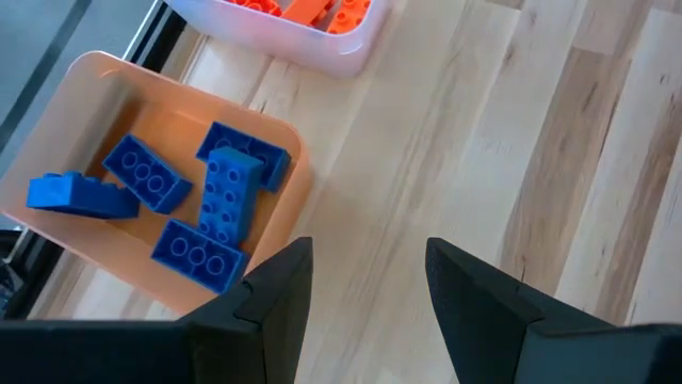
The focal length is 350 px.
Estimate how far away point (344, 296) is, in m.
0.26
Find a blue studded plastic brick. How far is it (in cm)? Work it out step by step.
Pixel: (157, 185)
Edge pixels: (114, 149), (179, 203)
Apparent size = √((179 − 114)² + (203 − 149)²) = 85 px
True size ≈ 6.7 cm
Distance from the camera = focal length × true size ÷ apparent size = 350 × 6.7 ÷ 85 = 27.6 cm
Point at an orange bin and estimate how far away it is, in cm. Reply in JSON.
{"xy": [114, 99], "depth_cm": 27.9}
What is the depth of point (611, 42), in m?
0.26
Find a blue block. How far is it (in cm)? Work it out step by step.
Pixel: (207, 261)
Edge pixels: (190, 277), (209, 239)
Apparent size = √((209 − 190)² + (277 − 239)²) = 42 px
True size ≈ 3.0 cm
Distance from the camera = focal length × true size ÷ apparent size = 350 × 3.0 ÷ 42 = 25.0 cm
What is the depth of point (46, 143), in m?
0.24
